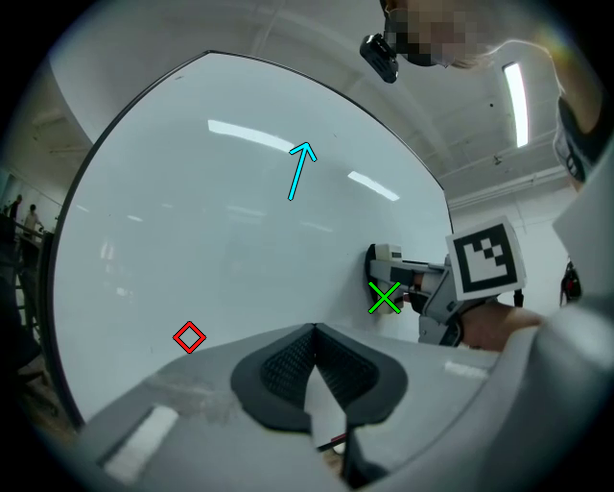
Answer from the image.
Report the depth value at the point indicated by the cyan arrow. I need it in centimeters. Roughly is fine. 23
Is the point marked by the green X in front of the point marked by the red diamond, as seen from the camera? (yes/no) no
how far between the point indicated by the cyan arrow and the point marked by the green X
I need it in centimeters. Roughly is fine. 29
